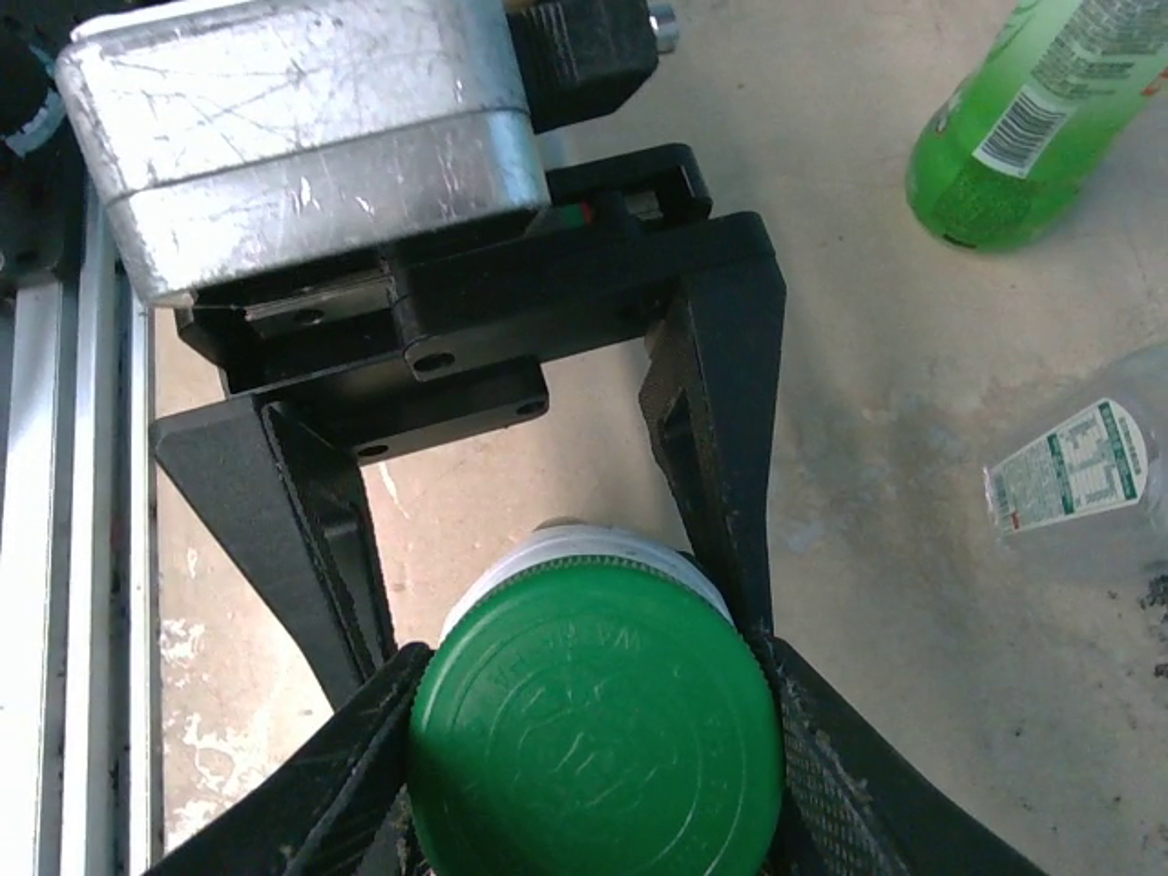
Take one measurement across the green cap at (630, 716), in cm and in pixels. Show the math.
Actual size ~ 3.7 cm
Opposite edges: (413, 716), (776, 716)
Size in pixels = 776 - 413 = 363 px
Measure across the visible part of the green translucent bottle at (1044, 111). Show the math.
Actual size ~ 5.5 cm
Opposite edges: (985, 62), (1099, 157)
Size in pixels = sqrt((1099 - 985)**2 + (157 - 62)**2) = 148 px
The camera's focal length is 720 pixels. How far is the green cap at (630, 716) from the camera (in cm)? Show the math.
Depth = focal length * actual size / size in pixels = 720 * 3.7 / 363 = 7.3 cm
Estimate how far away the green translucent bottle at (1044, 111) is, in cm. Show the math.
Depth = focal length * actual size / size in pixels = 720 * 5.5 / 148 = 26.8 cm
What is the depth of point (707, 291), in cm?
13.0
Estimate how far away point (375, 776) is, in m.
0.061
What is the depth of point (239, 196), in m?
0.074
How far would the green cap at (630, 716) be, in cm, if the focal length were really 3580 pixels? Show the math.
Depth = focal length * actual size / size in pixels = 3580 * 3.7 / 363 = 36.5 cm
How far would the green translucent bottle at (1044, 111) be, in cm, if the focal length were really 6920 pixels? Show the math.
Depth = focal length * actual size / size in pixels = 6920 * 5.5 / 148 = 257.2 cm
